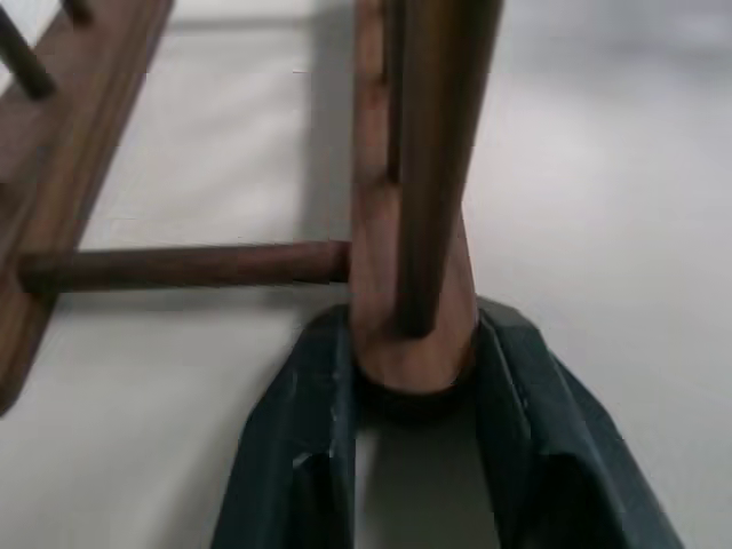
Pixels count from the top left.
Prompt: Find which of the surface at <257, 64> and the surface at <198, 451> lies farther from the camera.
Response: That's the surface at <257, 64>.

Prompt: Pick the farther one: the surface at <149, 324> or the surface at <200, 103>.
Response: Looks like the surface at <200, 103>.

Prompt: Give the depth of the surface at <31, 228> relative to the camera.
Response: I'd estimate 0.105 metres.

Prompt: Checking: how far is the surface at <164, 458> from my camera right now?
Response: 0.088 metres from the camera.

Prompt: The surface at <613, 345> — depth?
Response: It's 0.097 metres away.

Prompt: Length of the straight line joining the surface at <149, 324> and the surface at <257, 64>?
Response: approx 0.105 metres

